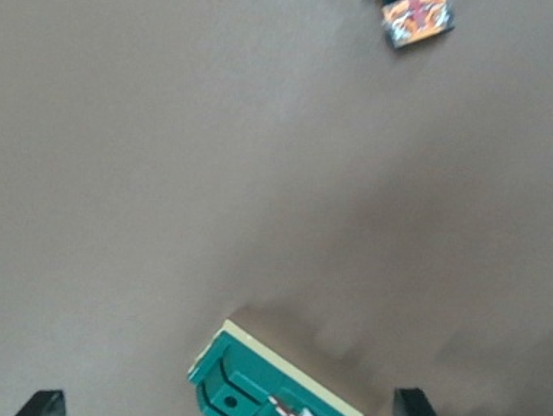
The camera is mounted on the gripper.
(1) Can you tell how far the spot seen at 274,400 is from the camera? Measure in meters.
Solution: 0.358 m
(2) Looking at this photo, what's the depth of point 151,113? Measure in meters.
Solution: 0.361 m
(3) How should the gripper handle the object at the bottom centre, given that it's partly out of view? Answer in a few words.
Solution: Bring it fully into view, then grip gently across its sides.
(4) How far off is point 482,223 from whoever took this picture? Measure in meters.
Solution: 0.351 m
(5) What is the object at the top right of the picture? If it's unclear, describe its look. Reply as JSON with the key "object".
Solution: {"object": "a small item with a shiny orange, white and dark pattern, partly cut off by the top edge"}
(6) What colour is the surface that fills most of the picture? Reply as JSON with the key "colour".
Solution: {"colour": "greyish brown"}
